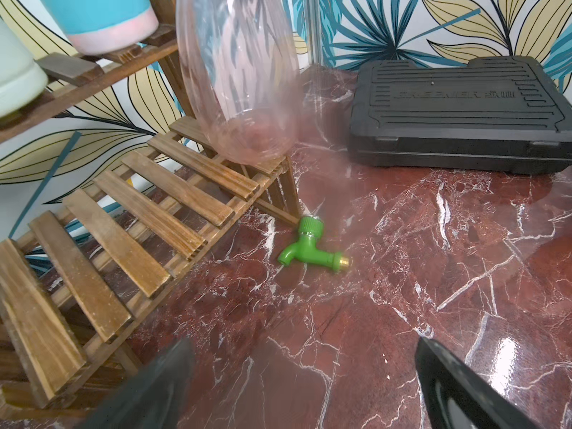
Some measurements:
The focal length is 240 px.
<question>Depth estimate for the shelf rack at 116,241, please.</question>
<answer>10.5 in.</answer>
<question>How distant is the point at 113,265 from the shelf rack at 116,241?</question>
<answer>0.9 in.</answer>
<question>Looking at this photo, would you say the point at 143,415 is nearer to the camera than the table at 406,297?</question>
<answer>Yep.</answer>
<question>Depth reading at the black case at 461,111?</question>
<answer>16.0 in.</answer>
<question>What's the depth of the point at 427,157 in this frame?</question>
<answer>16.5 in.</answer>
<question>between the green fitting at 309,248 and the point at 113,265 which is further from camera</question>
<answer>The green fitting at 309,248.</answer>
